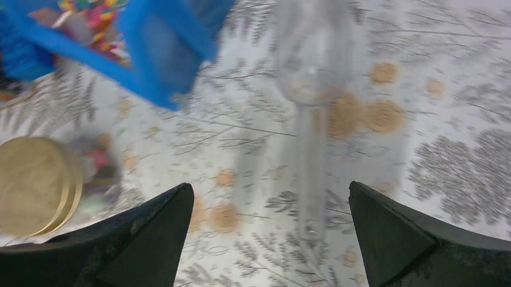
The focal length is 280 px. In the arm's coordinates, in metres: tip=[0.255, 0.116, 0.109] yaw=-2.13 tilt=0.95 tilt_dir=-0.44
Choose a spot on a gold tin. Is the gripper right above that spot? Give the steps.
Gold tin: at (40, 165)
Where the gripper would land: (290, 183)
Offset right in the image ≈ -0.197 m
Offset up in the image ≈ 0.016 m
Image right, in the arm's axes = (cos(yaw), sin(yaw)) = (cos(-2.13), sin(-2.13)) = (-0.531, -0.848)
Image up, in the arm's axes = (-sin(yaw), cos(yaw)) = (0.848, -0.531)
Move = offset right × image right + offset up × image up = -0.197 × (-0.531, -0.848) + 0.016 × (0.848, -0.531) = (0.118, 0.159) m
New position = tip + move = (0.255, 0.116) + (0.118, 0.159) = (0.373, 0.275) m
Length of the move = √(0.118² + 0.159²) = 0.198 m
Lined up (within 0.02 m)? 0.198 ≥ 0.02, so no
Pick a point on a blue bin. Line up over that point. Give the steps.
Blue bin: at (169, 28)
Where the gripper would land: (290, 183)
Offset right in the image ≈ -0.078 m
Offset up in the image ≈ 0.112 m
Image right, in the arm's axes = (cos(yaw), sin(yaw)) = (cos(-2.13), sin(-2.13)) = (-0.531, -0.848)
Image up, in the arm's axes = (-sin(yaw), cos(yaw)) = (0.848, -0.531)
Move = offset right × image right + offset up × image up = -0.078 × (-0.531, -0.848) + 0.112 × (0.848, -0.531) = (0.136, 0.007) m
New position = tip + move = (0.255, 0.116) + (0.136, 0.007) = (0.391, 0.123) m
Length of the move = √(0.136² + 0.007²) = 0.136 m
Lined up to begin with (within 0.02 m)? 0.136 ≥ 0.02, so no
